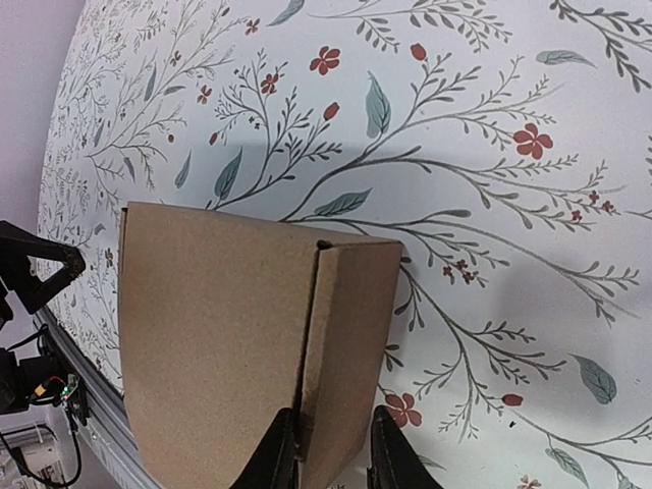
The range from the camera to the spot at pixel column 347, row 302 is 0.10 metres.
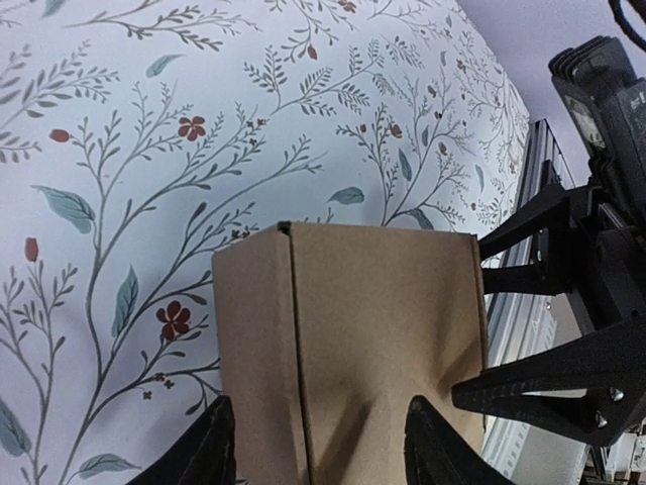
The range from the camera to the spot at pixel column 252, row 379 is 0.11 metres.
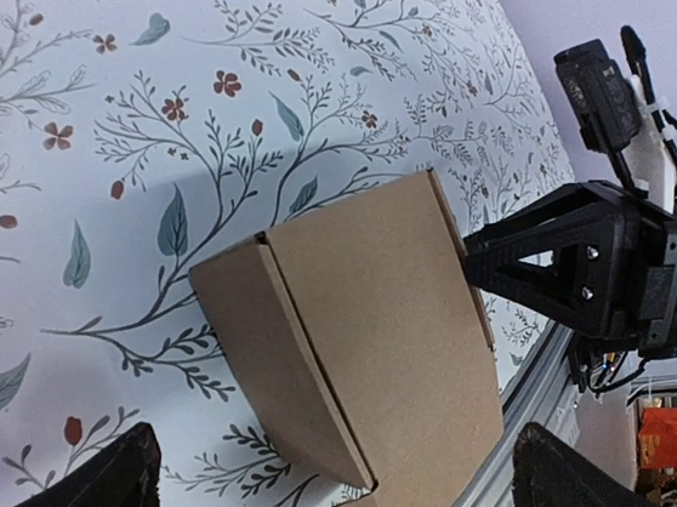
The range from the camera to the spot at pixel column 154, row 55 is 0.18 metres.
